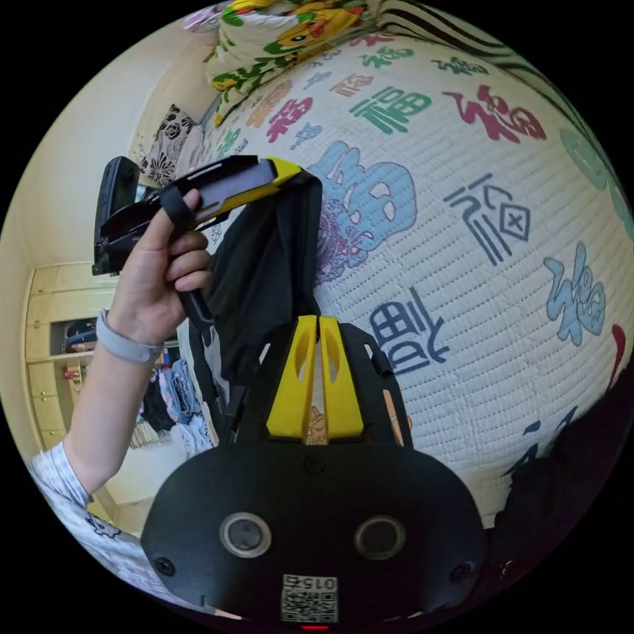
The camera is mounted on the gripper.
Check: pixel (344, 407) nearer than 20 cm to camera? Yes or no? Yes.
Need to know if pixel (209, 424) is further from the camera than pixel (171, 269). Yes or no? Yes.
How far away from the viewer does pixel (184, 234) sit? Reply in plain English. 12.8 cm, roughly.
